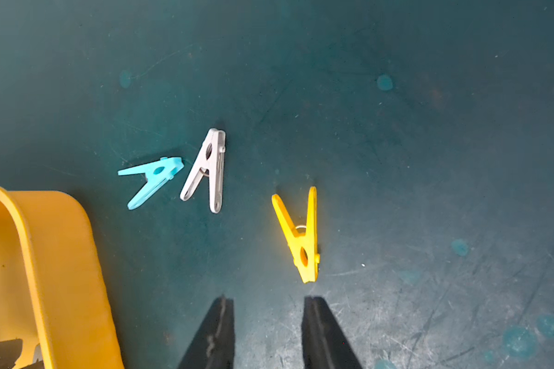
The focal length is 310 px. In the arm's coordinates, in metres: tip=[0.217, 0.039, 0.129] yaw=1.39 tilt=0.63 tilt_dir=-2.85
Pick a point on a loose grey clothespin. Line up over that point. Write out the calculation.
Loose grey clothespin: at (207, 171)
Where the gripper would land: (318, 244)
Offset right in the image: about -0.084 m
Offset up in the image: about 0.046 m
Image right, in the arm's axes = (cos(yaw), sin(yaw)) = (cos(1.39), sin(1.39)) = (0.180, 0.984)
Image up, in the arm's axes = (-sin(yaw), cos(yaw)) = (-0.984, 0.180)
Move = offset right * image right + offset up * image up = -0.084 * (0.180, 0.984) + 0.046 * (-0.984, 0.180) = (-0.060, -0.074) m
Target = tip + move = (0.217, 0.039) + (-0.060, -0.074) = (0.157, -0.035) m
Length of the move = sqrt((-0.060)^2 + (-0.074)^2) = 0.095 m
Lined up to begin with (within 0.02 m)? 0.095 >= 0.02, so no
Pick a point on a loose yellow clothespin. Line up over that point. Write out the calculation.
Loose yellow clothespin: at (300, 240)
Where the gripper would land: (318, 244)
Offset right in the image: about -0.012 m
Offset up in the image: about 0.003 m
Image right, in the arm's axes = (cos(yaw), sin(yaw)) = (cos(1.39), sin(1.39)) = (0.180, 0.984)
Image up, in the arm's axes = (-sin(yaw), cos(yaw)) = (-0.984, 0.180)
Move = offset right * image right + offset up * image up = -0.012 * (0.180, 0.984) + 0.003 * (-0.984, 0.180) = (-0.005, -0.011) m
Target = tip + move = (0.217, 0.039) + (-0.005, -0.011) = (0.212, 0.028) m
Length of the move = sqrt((-0.005)^2 + (-0.011)^2) = 0.012 m
Lined up to begin with (within 0.02 m)? 0.012 < 0.02, so yes
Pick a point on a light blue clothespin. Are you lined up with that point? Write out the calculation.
Light blue clothespin: at (151, 180)
Where the gripper would land: (318, 244)
Offset right in the image: about -0.132 m
Offset up in the image: about 0.040 m
Image right, in the arm's axes = (cos(yaw), sin(yaw)) = (cos(1.39), sin(1.39)) = (0.180, 0.984)
Image up, in the arm's axes = (-sin(yaw), cos(yaw)) = (-0.984, 0.180)
Move = offset right * image right + offset up * image up = -0.132 * (0.180, 0.984) + 0.040 * (-0.984, 0.180) = (-0.063, -0.123) m
Target = tip + move = (0.217, 0.039) + (-0.063, -0.123) = (0.154, -0.084) m
Length of the move = sqrt((-0.063)^2 + (-0.123)^2) = 0.138 m
Lined up (within 0.02 m)? 0.138 >= 0.02, so no
